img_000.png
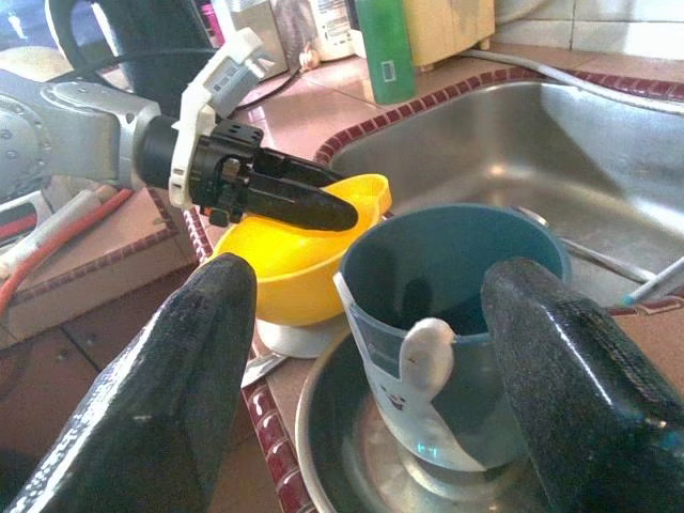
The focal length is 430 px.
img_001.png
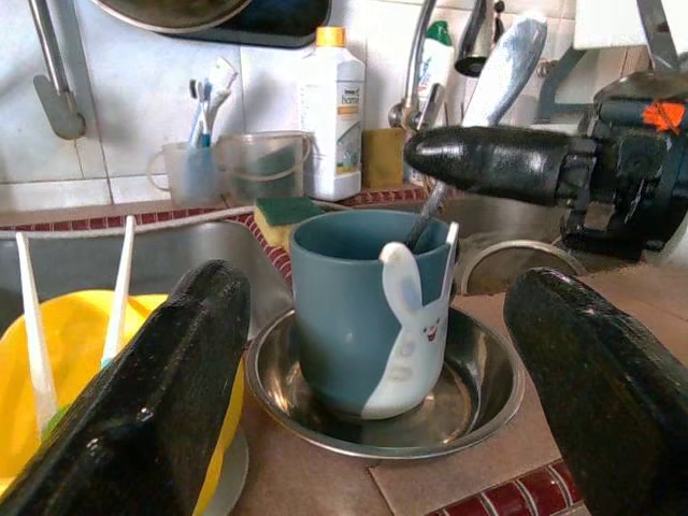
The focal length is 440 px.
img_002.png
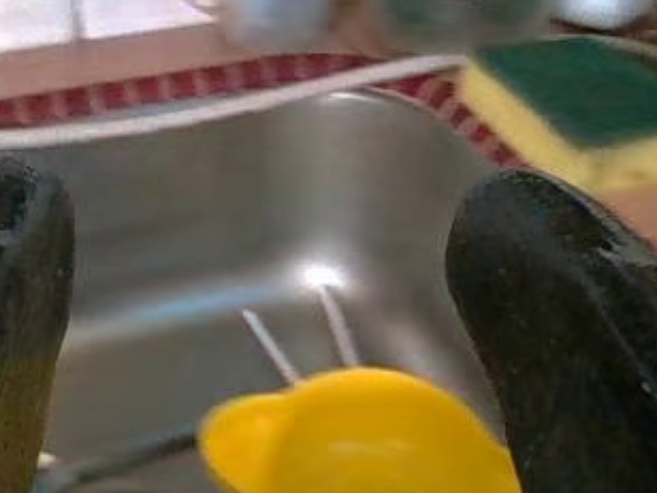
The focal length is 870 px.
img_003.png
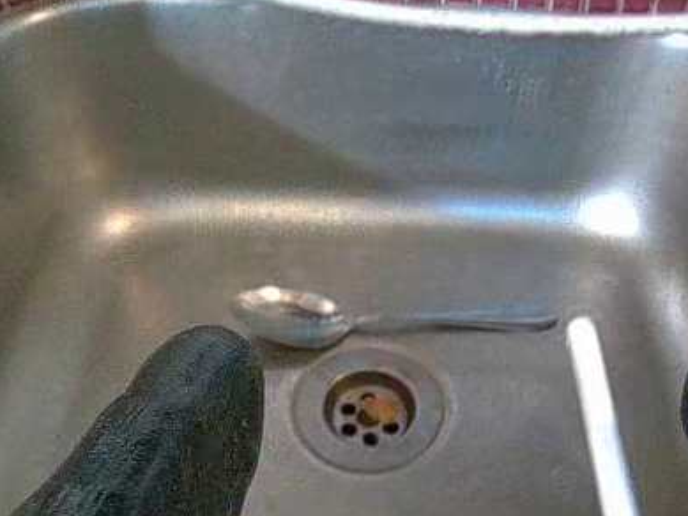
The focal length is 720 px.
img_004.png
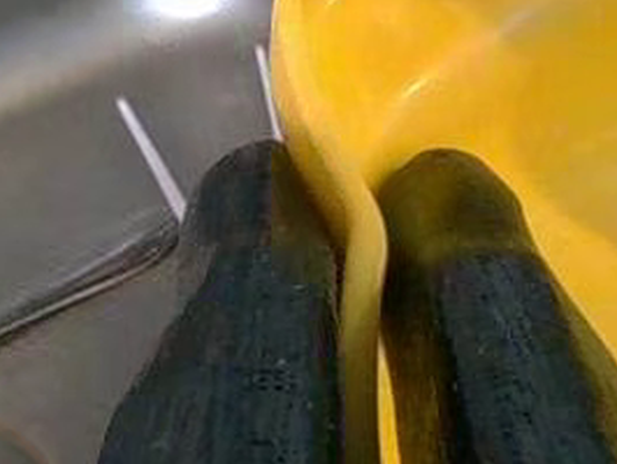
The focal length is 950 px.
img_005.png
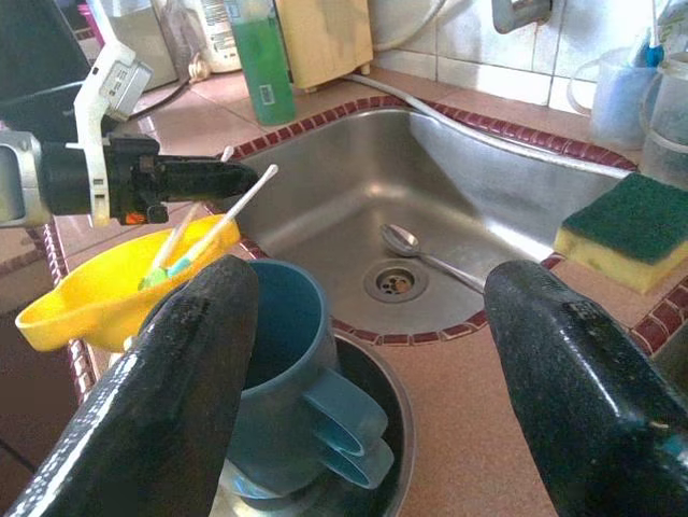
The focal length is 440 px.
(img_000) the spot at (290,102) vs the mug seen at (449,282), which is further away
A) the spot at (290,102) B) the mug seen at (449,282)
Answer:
A) the spot at (290,102)
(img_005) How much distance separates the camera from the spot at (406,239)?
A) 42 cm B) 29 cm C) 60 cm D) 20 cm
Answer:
C) 60 cm
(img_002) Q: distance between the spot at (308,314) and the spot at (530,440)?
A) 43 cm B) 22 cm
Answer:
A) 43 cm
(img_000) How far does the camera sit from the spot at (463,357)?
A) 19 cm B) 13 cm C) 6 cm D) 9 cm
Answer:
B) 13 cm
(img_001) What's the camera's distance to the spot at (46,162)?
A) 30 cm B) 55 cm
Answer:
B) 55 cm
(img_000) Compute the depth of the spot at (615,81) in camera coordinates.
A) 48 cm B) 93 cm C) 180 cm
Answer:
A) 48 cm
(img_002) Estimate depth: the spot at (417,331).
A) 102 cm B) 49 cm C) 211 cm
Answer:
B) 49 cm
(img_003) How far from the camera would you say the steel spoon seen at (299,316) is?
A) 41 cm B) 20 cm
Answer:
A) 41 cm
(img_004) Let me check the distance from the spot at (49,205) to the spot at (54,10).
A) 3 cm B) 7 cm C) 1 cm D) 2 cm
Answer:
B) 7 cm
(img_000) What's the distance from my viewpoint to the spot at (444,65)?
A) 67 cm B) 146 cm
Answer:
A) 67 cm
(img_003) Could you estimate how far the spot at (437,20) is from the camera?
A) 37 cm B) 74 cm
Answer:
A) 37 cm
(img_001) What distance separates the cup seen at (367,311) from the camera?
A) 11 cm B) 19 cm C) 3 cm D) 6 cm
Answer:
B) 19 cm
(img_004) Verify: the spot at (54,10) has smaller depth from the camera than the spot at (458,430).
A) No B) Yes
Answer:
A) No
